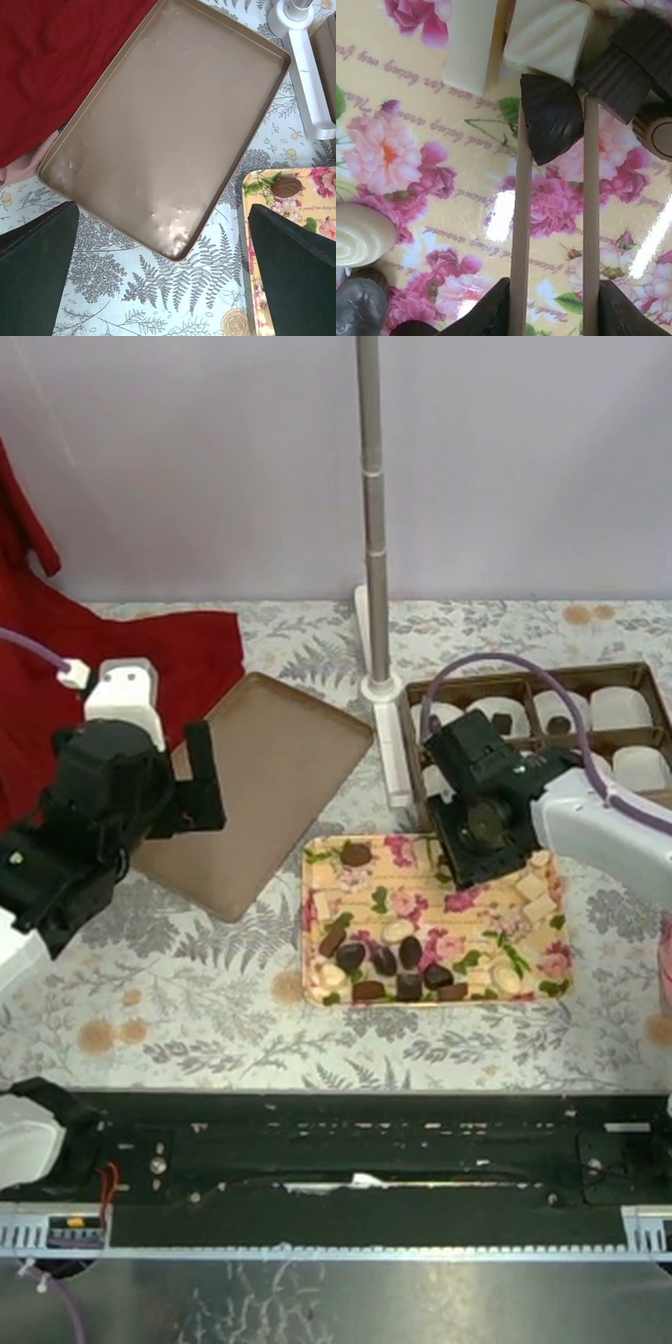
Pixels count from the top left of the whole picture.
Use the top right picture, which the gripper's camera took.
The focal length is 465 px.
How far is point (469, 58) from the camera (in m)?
0.147
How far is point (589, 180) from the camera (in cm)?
14.4
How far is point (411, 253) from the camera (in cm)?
20.1
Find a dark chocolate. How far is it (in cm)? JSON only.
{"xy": [550, 115], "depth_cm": 14.8}
